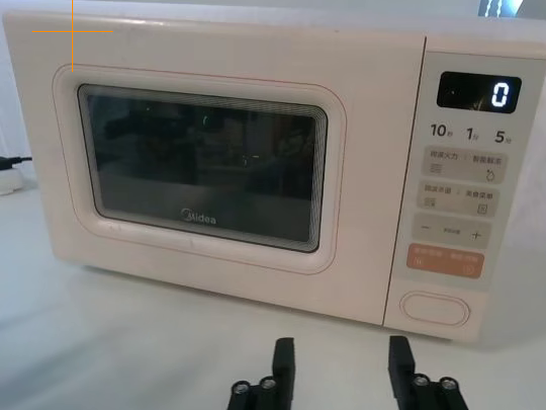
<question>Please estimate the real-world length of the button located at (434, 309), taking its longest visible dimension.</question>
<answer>It measures roughly 58 mm.</answer>
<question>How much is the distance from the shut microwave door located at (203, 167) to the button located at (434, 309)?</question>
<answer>Approximately 234 mm.</answer>
